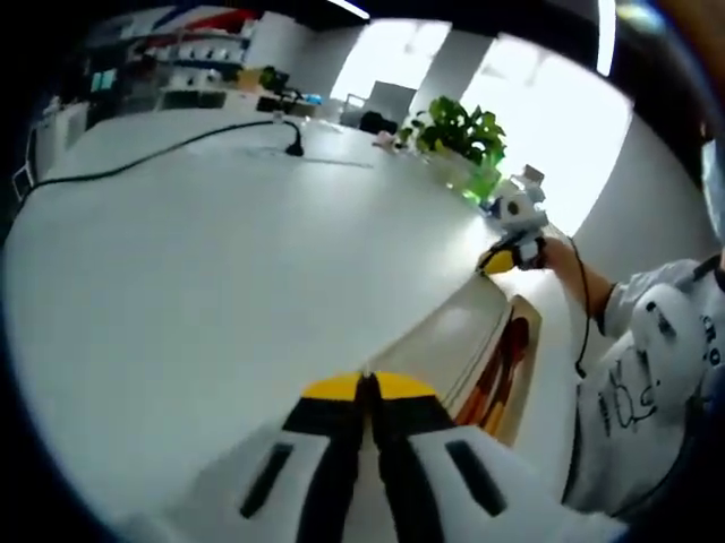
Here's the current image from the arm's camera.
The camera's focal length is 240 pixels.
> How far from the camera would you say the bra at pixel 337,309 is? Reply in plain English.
I can't spot any bra.
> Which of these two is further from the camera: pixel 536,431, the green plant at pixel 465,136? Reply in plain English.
Ranking pixel 536,431 and the green plant at pixel 465,136 by depth, the farther comes out as the green plant at pixel 465,136.
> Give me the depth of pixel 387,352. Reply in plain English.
Pixel 387,352 sits 5.6 inches from the camera.
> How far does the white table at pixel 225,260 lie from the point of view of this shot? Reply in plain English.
From the viewpoint of this photo, the white table at pixel 225,260 is 5.9 inches away.
